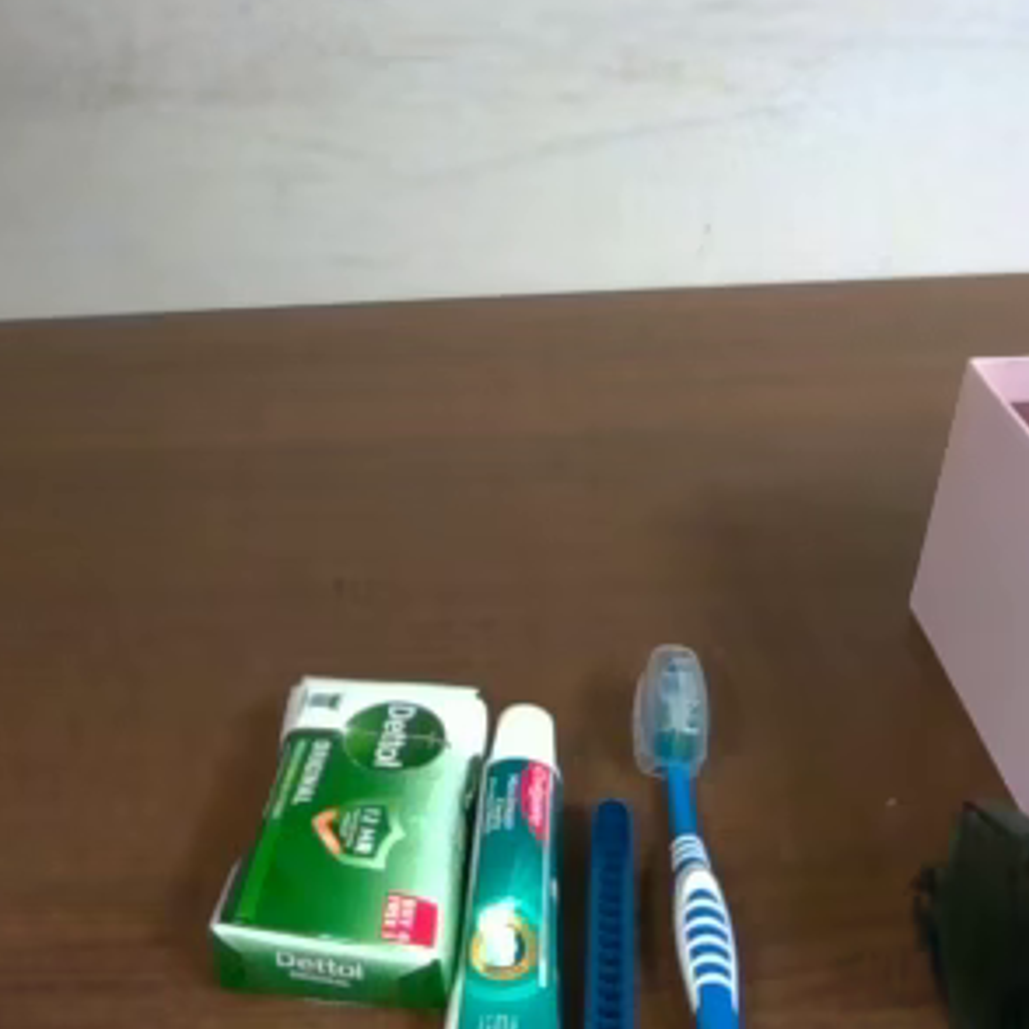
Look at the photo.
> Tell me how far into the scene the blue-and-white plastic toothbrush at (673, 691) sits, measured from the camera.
The camera is 32.5 cm from the blue-and-white plastic toothbrush at (673, 691).
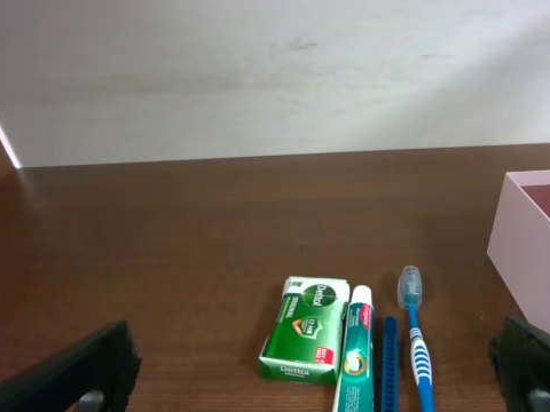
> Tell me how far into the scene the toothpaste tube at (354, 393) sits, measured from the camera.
The camera is 24.8 cm from the toothpaste tube at (354, 393).
